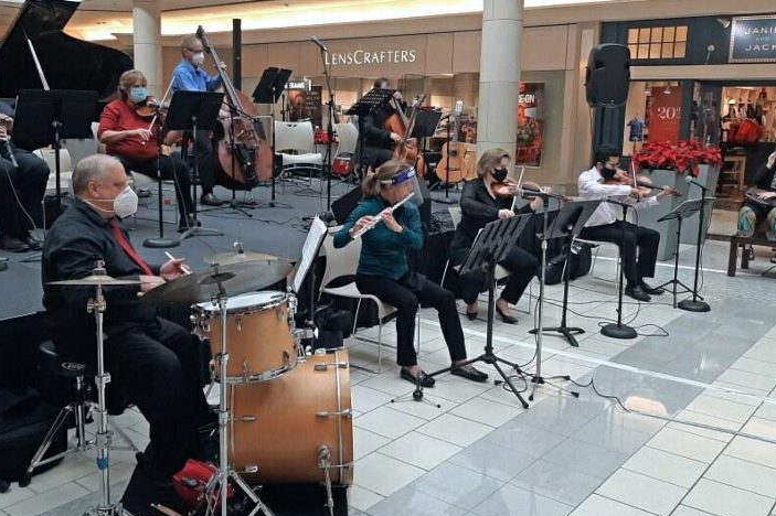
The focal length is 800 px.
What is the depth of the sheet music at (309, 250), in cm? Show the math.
Endpoints: (322, 219), (293, 293)
Actual size ≈ 38.8 cm
Apparent size = √((322 − 293)² + (293 − 219)²) = 79 px
Depth = focal length × actual size ÷ apparent size = 800 × 38.8 ÷ 79 = 392.9 cm
